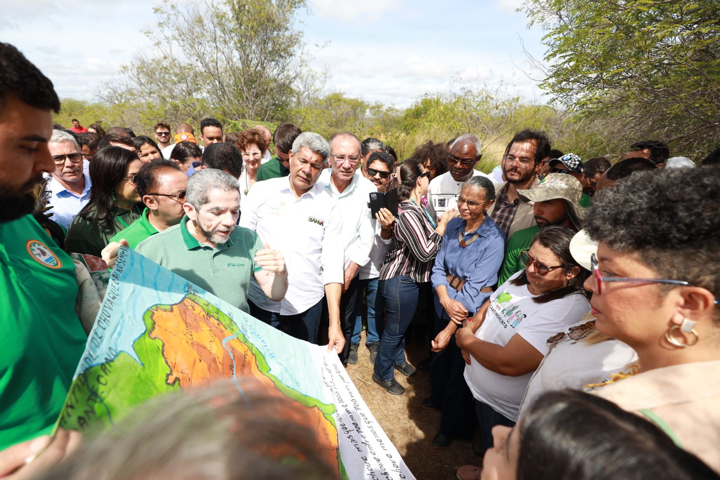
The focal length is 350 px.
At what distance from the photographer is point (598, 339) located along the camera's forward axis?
146cm

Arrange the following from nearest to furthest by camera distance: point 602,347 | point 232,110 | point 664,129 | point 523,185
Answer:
point 602,347, point 523,185, point 664,129, point 232,110

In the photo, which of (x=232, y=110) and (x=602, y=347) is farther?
(x=232, y=110)

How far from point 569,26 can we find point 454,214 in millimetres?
6236

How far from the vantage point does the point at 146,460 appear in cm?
58

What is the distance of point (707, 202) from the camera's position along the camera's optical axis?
91 centimetres

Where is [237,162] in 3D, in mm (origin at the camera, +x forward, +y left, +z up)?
(4062, 1431, 903)

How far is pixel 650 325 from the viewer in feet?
3.30

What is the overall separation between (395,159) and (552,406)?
16.1 feet

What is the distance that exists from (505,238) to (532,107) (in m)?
14.5

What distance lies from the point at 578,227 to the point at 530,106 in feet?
48.0

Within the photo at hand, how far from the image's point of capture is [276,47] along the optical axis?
16625mm

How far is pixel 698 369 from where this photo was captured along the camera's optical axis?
917 millimetres

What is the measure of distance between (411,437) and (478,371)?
133 cm

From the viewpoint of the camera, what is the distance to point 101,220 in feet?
8.60

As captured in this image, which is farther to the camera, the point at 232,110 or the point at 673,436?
the point at 232,110

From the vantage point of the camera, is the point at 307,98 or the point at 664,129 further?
the point at 307,98

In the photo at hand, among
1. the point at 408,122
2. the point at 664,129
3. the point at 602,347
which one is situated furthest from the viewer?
the point at 408,122

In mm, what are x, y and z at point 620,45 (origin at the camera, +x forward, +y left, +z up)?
(5777, -4319, 3225)

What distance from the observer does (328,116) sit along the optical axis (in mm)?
19250

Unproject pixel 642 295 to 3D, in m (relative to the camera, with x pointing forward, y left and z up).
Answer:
(1.01, -0.82, -0.16)

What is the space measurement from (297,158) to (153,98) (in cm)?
1878

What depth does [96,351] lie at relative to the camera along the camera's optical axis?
0.91 metres
